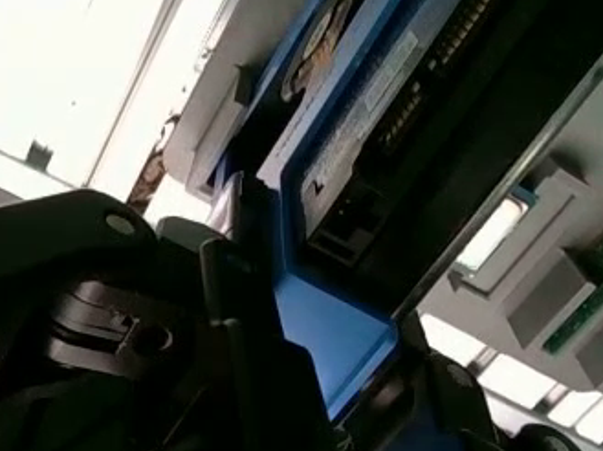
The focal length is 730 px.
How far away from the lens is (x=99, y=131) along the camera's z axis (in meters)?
0.264

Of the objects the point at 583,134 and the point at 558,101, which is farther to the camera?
the point at 583,134

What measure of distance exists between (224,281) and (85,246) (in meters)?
0.022

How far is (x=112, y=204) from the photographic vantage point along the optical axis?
0.374ft

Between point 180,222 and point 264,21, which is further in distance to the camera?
point 264,21

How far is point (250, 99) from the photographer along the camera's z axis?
9.17 inches

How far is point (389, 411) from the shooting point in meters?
0.128

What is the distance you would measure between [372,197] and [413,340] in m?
0.028

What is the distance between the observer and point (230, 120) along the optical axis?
230 millimetres

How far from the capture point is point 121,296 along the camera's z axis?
0.335 feet

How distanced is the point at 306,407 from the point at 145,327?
0.100 ft

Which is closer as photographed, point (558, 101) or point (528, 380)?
point (558, 101)

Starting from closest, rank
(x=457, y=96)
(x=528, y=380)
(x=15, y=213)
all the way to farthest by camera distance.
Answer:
(x=15, y=213) < (x=457, y=96) < (x=528, y=380)

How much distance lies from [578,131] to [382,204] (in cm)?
16.1

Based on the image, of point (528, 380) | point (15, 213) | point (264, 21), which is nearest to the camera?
point (15, 213)

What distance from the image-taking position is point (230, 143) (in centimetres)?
22.0

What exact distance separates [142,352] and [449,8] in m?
0.073

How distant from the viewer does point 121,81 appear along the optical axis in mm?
257

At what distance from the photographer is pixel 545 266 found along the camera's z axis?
0.282 metres

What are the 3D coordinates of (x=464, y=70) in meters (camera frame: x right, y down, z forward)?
(0.026, -0.024, 0.121)

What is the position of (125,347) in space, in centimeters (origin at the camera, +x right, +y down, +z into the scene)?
(-2.6, 1.8, 10.5)

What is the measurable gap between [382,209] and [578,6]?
0.139ft

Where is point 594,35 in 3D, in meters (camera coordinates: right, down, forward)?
(0.043, -0.028, 0.114)
